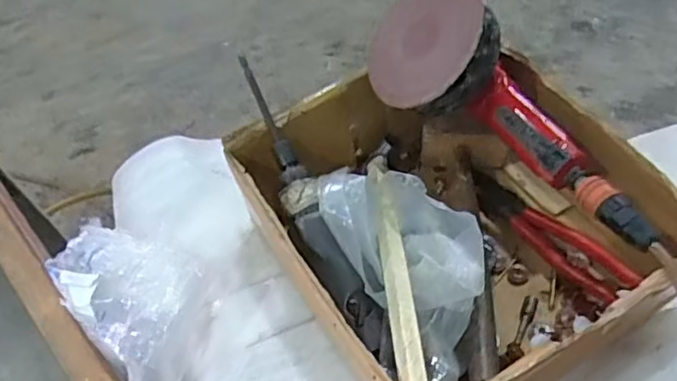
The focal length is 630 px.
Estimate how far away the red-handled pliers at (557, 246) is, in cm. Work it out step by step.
Edge pixels: (474, 172), (631, 289)
True size across the view ≈ 18.5 cm
Size in the image = √((631 − 474)² + (289 − 172)²) = 196 px
Depth = focal length × true size / size in the image = 630 × 18.5 / 196 = 59.5 cm
